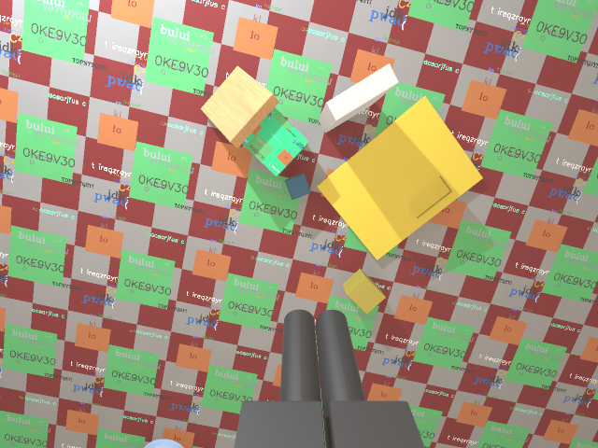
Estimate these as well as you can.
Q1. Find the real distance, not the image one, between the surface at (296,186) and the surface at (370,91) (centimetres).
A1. 16.0 centimeters

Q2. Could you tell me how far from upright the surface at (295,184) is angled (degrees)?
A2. 90°

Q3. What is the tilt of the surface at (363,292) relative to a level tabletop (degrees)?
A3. 0°

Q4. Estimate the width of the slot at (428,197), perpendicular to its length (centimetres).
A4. 3.2 centimeters

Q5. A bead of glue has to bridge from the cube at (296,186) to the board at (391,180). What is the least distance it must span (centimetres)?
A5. 1.1 centimeters

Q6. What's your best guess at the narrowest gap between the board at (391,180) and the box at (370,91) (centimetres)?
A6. 4.0 centimeters

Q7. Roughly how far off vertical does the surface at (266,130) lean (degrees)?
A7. 90°

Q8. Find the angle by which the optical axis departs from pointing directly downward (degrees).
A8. 11°

